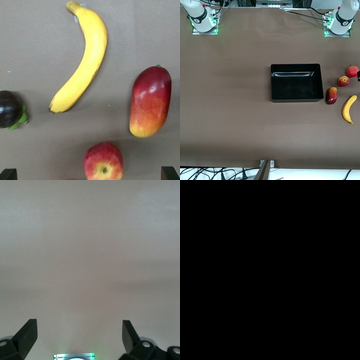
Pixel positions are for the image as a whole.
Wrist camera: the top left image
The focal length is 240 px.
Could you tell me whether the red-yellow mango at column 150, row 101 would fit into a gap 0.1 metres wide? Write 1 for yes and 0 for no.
1
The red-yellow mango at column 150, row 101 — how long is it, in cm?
11.5
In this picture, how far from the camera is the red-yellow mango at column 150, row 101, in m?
0.378
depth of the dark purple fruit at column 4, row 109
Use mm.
384
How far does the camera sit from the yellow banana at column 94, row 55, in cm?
39.0
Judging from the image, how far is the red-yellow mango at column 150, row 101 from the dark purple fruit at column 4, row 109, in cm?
23.1
